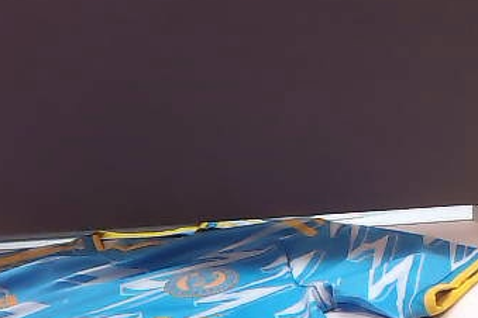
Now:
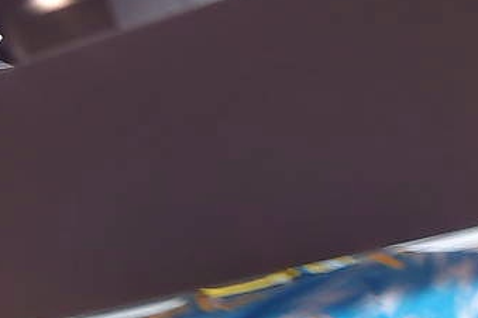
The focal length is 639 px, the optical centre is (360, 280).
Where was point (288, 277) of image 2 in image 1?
[193, 229]
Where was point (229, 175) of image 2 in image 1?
[147, 108]
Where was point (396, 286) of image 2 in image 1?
[307, 251]
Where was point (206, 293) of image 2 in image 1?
[106, 234]
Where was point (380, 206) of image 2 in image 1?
[302, 169]
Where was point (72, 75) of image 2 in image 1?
out of view
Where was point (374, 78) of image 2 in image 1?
[315, 34]
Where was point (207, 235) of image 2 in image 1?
[114, 170]
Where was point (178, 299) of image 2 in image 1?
[71, 235]
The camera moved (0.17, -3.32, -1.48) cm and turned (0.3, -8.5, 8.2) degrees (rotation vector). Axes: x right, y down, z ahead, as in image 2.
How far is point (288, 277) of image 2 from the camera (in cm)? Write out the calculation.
Match in image 1: (193, 229)
Lens distortion: small
Corrected for the turn = (193, 229) rotated by (-0.3, 8.5, -8.2) degrees = (286, 251)
Parallax in y = 251 − 277 = -26 px
Pixels from centre = 251 − 280 = -29 px
Depth = (focal length × move down − pixels from centre × move ahead) ÷ parallax = (639 × (-3.32) − (-29) × (-1.48)) ÷ (-26) = (-2121.48 − 42.92) ÷ (-26) = -2164.4 ÷ (-26) = 83.2 cm
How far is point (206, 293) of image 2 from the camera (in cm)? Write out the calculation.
Match in image 1: (106, 234)
Lens distortion: small
Corrected for the turn = (106, 234) rotated by (-0.3, 8.5, -8.2) degrees = (207, 268)
Parallax in y = 268 − 293 = -25 px
Pixels from centre = 268 − 280 = -12 px
Depth = (focal length × move down − pixels from centre × move ahead) ÷ parallax = (639 × (-3.32) − (-12) × (-1.48)) ÷ (-25) = (-2121.48 − 17.76) ÷ (-25) = -2139.24 ÷ (-25) = 85.6 cm
